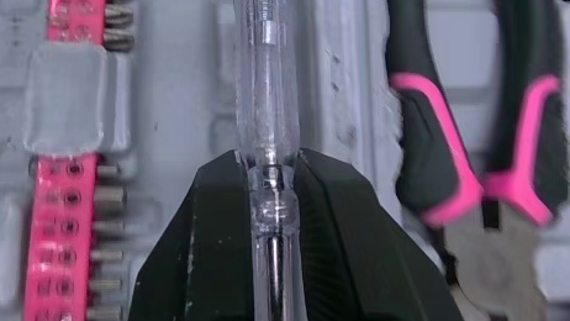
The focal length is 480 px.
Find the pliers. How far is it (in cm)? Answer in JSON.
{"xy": [487, 221], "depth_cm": 13.4}
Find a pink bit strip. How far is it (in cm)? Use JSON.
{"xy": [466, 196], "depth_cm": 13.1}
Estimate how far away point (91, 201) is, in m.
0.129
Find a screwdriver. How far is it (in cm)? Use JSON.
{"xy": [269, 131], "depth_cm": 10.0}
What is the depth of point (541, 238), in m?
0.136
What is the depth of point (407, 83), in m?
0.138
